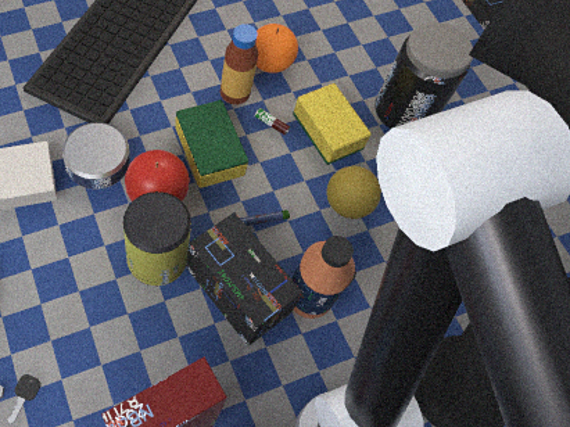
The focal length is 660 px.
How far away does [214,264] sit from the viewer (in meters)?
0.726

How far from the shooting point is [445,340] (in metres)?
0.781

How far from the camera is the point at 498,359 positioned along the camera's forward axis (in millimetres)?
343

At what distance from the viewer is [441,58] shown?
0.823 meters

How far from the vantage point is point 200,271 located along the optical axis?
0.756 m

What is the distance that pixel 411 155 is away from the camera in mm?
340

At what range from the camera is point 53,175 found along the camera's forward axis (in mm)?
809

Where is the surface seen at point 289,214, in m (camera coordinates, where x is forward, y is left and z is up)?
(0.843, -0.004, 0.000)

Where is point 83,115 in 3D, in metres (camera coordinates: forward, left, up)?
(0.853, 0.270, 0.131)

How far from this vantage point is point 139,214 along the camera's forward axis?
0.700 meters

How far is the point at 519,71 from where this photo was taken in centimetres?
62.5

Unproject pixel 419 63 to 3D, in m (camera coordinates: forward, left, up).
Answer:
(0.820, -0.162, 0.184)
